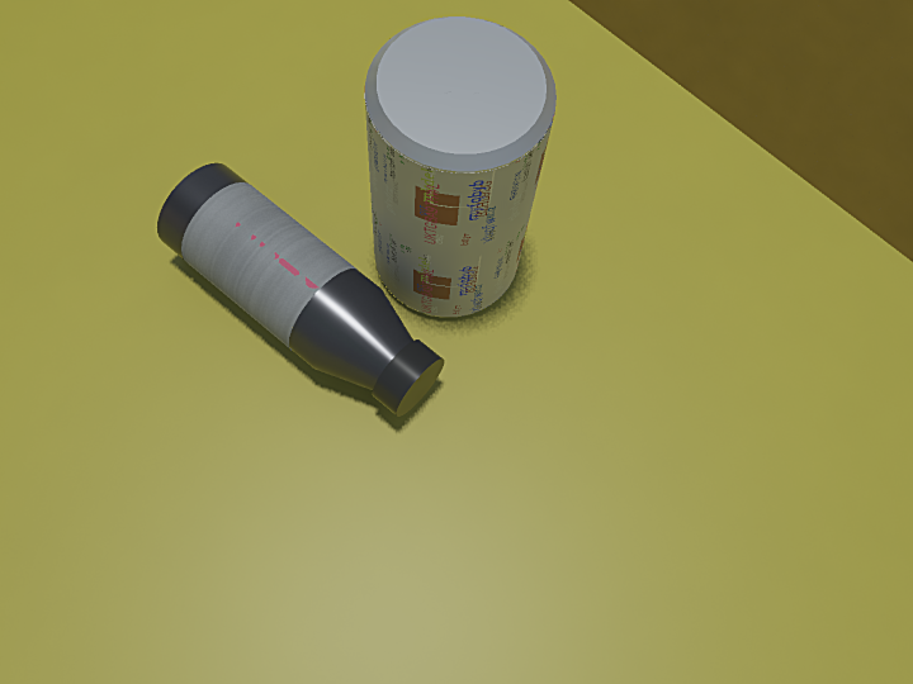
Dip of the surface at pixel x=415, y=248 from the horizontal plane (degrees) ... 90
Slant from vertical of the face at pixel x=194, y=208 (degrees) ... 70
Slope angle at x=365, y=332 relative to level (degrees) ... 20
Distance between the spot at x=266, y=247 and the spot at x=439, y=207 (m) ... 0.086
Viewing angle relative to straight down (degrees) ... 24
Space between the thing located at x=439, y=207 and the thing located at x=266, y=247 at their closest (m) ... 0.008
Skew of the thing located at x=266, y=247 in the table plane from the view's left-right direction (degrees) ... 40
